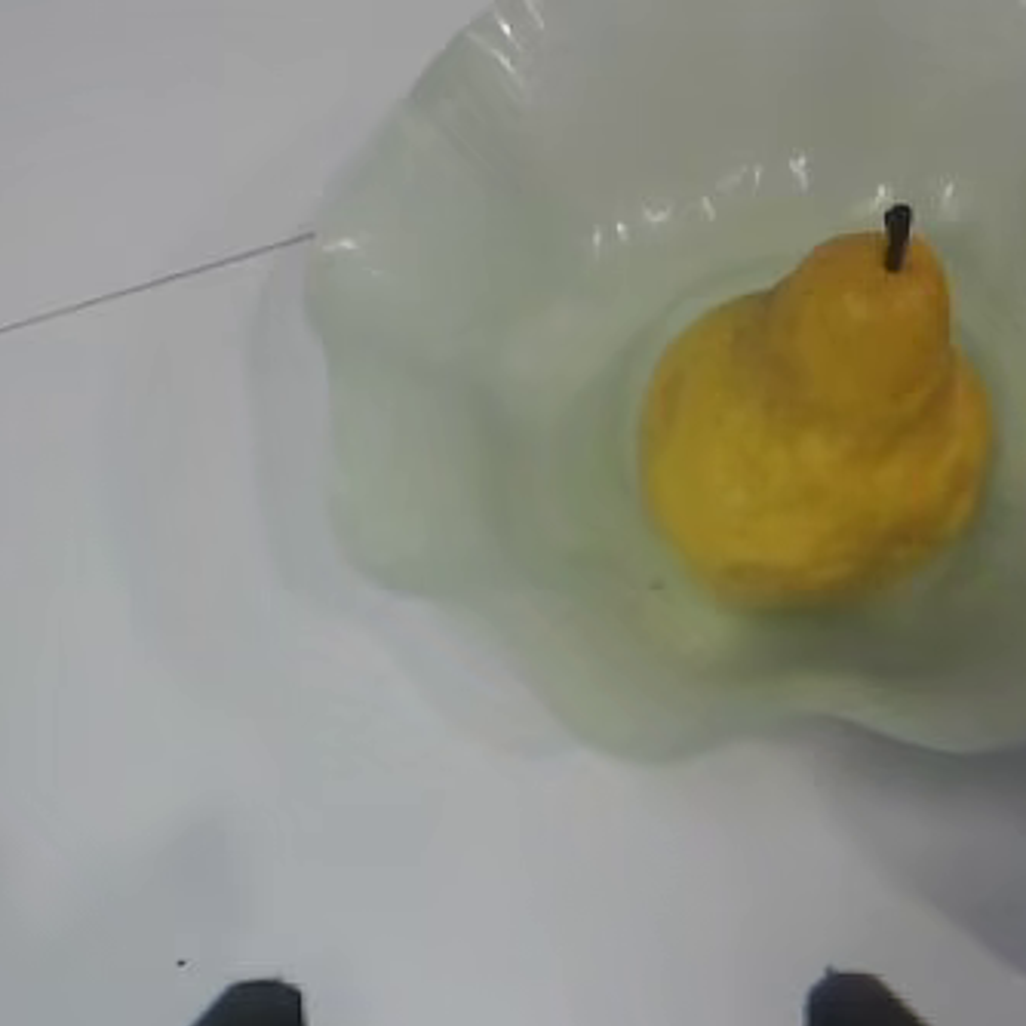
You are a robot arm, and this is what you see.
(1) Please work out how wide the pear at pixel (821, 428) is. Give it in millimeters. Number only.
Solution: 72
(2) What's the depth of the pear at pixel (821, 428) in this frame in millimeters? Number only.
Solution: 300
